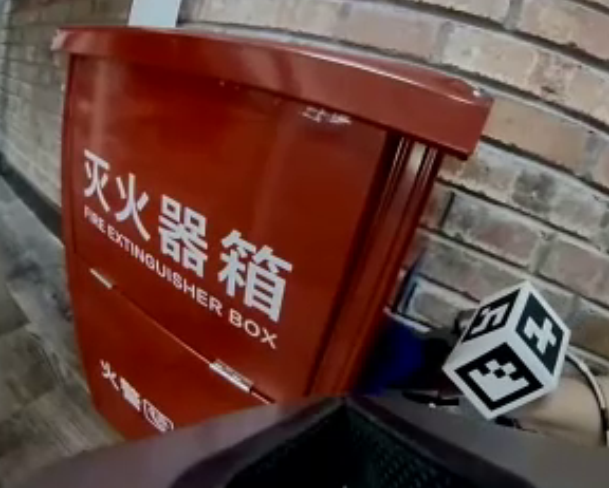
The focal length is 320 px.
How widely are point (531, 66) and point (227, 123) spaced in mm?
306

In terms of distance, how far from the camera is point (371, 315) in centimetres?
15.7

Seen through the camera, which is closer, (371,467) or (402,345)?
(371,467)

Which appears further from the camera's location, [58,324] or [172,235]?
[58,324]

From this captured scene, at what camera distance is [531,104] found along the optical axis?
261 millimetres

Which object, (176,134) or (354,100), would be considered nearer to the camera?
(354,100)

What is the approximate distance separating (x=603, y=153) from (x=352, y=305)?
31.2 centimetres

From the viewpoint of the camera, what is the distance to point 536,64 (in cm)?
24.7

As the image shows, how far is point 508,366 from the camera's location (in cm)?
20.1

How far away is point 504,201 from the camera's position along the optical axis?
0.302 metres

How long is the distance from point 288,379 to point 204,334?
7.1 cm

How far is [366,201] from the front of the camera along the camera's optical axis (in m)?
0.135

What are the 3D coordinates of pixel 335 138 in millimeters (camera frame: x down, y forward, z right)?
(-45, 133, 13)

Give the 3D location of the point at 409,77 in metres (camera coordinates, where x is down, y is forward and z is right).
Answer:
(-0.061, 0.103, 0.037)

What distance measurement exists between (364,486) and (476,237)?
31.0 cm

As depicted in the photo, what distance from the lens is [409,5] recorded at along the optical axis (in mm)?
291

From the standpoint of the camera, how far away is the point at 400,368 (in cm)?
30.7

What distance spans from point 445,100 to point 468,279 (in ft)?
0.985

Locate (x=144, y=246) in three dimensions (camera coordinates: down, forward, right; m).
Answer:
(0.002, 0.229, -0.119)

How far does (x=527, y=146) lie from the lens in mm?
275

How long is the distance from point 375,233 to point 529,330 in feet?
0.535

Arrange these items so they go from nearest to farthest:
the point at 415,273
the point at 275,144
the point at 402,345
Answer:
the point at 275,144, the point at 402,345, the point at 415,273

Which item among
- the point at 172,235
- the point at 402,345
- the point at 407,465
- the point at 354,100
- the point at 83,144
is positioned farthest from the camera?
the point at 402,345
